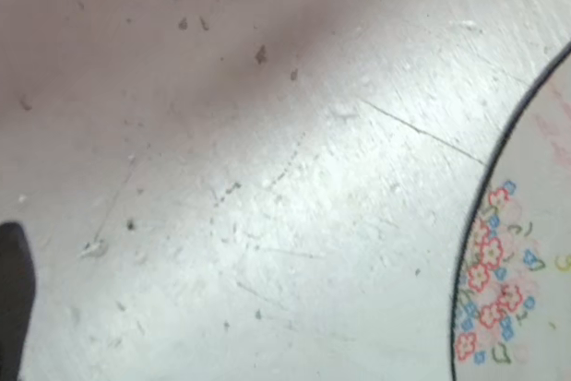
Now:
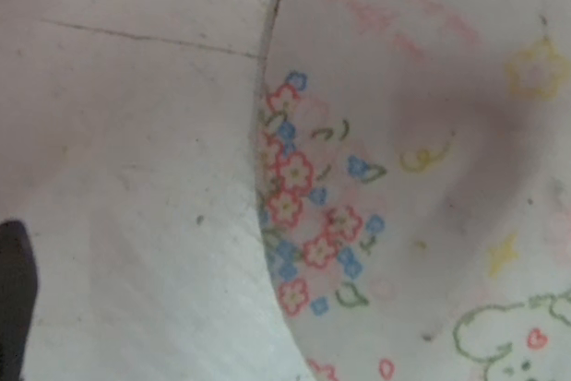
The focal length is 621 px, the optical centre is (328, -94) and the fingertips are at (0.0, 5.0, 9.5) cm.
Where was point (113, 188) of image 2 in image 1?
[369, 235]
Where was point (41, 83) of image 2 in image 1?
[350, 144]
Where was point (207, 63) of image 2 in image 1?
[454, 159]
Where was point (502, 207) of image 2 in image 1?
out of view
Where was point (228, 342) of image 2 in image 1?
[407, 372]
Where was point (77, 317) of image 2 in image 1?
[316, 329]
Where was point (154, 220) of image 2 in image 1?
[388, 265]
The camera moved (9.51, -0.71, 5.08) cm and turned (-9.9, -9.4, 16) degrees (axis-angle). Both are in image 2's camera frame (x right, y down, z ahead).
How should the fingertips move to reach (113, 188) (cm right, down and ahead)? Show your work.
Match in image 1: (369, 235)
Lens distortion: small
Corrected for the turn = (369, 235) rotated by (9.9, 9.4, -16) degrees = (538, 81)
Parallax in x = 538 - 113 = 425 px
Pixels from centre = 538 - 328 = 210 px
Depth = (focal length × move right - pixels from centre × move ahead) / parallax = (621 × 9.51 - 210 × 5.08) / 425 = (5905.71 - 1066.8) / 425 = 4838.91 / 425 = 11.4 cm
Right of the camera ≈ -4.0 cm
Down from the camera ≈ 4.9 cm
Offset = (right, down, depth) - fingertips = (-4.0, 4.9, 11.4) - (0.0, 5.0, 9.5) = (-4.0, -0.1, 1.9) cm
Between the fingers? no
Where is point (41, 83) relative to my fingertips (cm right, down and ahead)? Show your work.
Match in image 1: (350, 144)
Lens distortion: small
Corrected for the turn = (350, 144) rotated by (9.9, 9.4, -16) degrees = (498, 5)
Parallax in x = 498 - 41 = 457 px
Pixels from centre = 498 - 328 = 170 px
Depth = (focal length × move right - pixels from centre × move ahead) / parallax = (621 × 9.51 - 170 × 5.08) / 457 = (5905.71 - 863.6) / 457 = 5042.11 / 457 = 11.0 cm
Right of the camera ≈ -5.1 cm
Down from the camera ≈ 3.0 cm
Offset = (right, down, depth) - fingertips = (-5.1, 3.0, 11.0) - (0.0, 5.0, 9.5) = (-5.1, -2.0, 1.5) cm
Between the fingers? no
